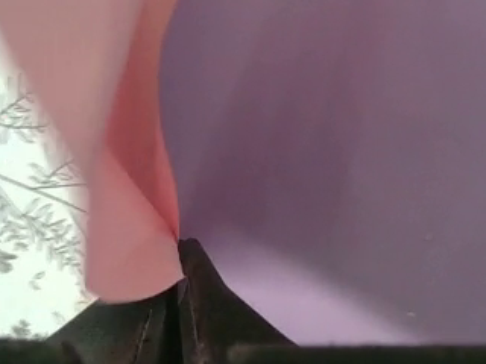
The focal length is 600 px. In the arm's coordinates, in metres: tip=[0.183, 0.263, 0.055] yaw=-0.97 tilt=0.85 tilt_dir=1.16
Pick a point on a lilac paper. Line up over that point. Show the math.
Lilac paper: at (412, 70)
Spot straight below the gripper: (246, 215)
Gap right in the image ~ 0.046 m
Gap up in the image ~ 0.044 m
Image right, in the arm's axes = (cos(yaw), sin(yaw)) = (cos(-0.97), sin(-0.97)) = (0.565, -0.825)
Image up, in the arm's axes = (-sin(yaw), cos(yaw)) = (0.825, 0.565)
Move = gap right * image right + gap up * image up = 0.046 * (0.565, -0.825) + 0.044 * (0.825, 0.565) = (0.062, -0.013) m
Goal = tip + move = (0.183, 0.263) + (0.062, -0.013) = (0.245, 0.250) m
Length of the move = sqrt(0.062**2 + (-0.013)**2) = 0.063 m
Lined up already (within 0.02 m)? 0.063 >= 0.02, so no
